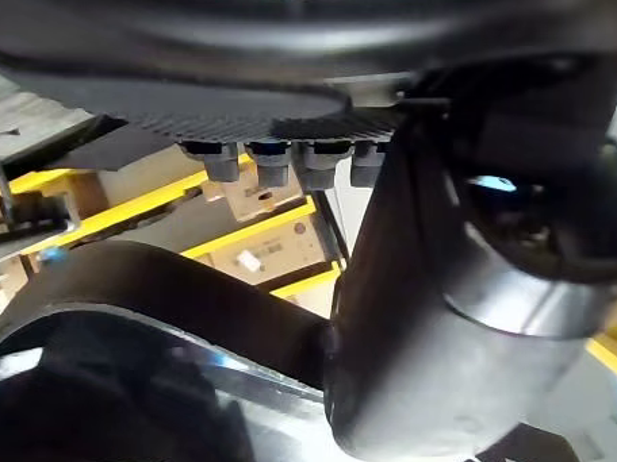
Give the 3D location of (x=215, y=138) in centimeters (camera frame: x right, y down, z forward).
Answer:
(-2.1, -2.1, 9.0)

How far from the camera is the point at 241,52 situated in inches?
1.89

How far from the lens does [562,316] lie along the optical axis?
0.216 ft

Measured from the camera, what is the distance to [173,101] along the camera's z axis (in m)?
0.06

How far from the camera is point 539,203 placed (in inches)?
2.47

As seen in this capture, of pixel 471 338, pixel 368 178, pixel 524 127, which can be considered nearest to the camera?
pixel 524 127

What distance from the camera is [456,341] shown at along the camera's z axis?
0.08m

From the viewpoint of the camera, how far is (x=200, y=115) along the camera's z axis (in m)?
0.07

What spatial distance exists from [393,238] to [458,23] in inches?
1.60

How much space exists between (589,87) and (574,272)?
0.086ft

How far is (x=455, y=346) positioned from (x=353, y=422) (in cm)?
4.6

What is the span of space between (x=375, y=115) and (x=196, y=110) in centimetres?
2.9

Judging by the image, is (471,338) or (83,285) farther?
(83,285)

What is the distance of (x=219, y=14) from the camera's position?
0.148 ft

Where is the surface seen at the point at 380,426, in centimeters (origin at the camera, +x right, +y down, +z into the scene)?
(1.8, 4.9, 10.4)

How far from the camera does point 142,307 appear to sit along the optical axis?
5.74 inches

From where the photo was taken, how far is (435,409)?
9.2 cm

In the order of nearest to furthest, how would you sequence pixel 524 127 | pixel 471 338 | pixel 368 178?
pixel 524 127 → pixel 471 338 → pixel 368 178

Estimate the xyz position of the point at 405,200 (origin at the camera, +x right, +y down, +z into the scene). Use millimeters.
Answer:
(16, -5, 69)

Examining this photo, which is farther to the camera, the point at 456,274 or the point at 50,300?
the point at 50,300

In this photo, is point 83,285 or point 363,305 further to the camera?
point 83,285
